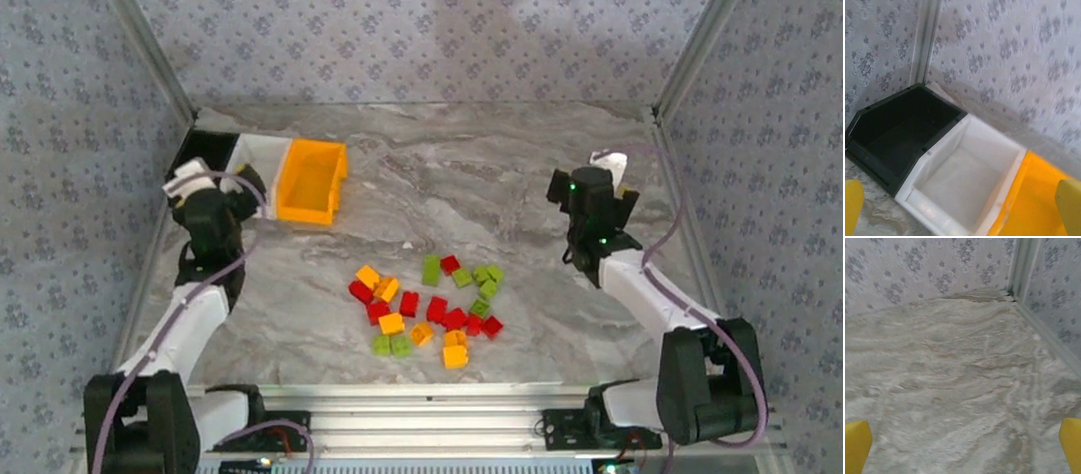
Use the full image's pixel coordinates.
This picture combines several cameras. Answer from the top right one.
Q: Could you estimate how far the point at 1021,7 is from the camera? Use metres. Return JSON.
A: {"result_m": 0.386}
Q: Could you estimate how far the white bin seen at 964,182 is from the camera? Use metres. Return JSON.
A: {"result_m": 0.340}
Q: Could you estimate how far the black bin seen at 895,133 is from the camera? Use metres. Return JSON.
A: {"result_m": 0.372}
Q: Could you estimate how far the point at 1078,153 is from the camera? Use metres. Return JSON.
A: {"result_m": 0.500}
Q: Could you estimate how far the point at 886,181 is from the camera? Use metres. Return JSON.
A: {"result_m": 0.263}
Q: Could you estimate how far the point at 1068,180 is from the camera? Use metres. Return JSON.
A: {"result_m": 0.087}
